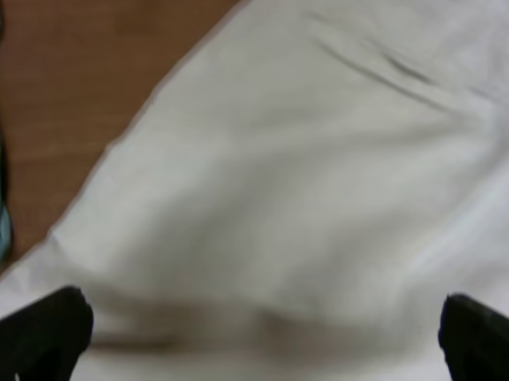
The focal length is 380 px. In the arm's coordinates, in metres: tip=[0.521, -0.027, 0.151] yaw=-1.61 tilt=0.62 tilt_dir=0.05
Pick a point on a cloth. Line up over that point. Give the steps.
Cloth: pixel (367, 164)
Where the gripper would land: (276, 263)
Gap right in the picture ≈ 0.061 m
Gap up in the picture ≈ 0.067 m
Picture right, in the arm's axes = (cos(yaw), sin(yaw)) = (cos(-1.61), sin(-1.61)) = (-0.039, -0.999)
Picture up, in the arm's axes = (-sin(yaw), cos(yaw)) = (0.999, -0.039)
Move = gap right · picture right + gap up · picture up = 0.061 · (-0.039, -0.999) + 0.067 · (0.999, -0.039) = (0.065, -0.064) m
Goal = tip + move = (0.521, -0.027) + (0.065, -0.064) = (0.586, -0.091) m
Distance to move = √(0.065² + (-0.064)²) = 0.091 m
Already lined up (within 0.02 m)? 0.091 ≥ 0.02, so no
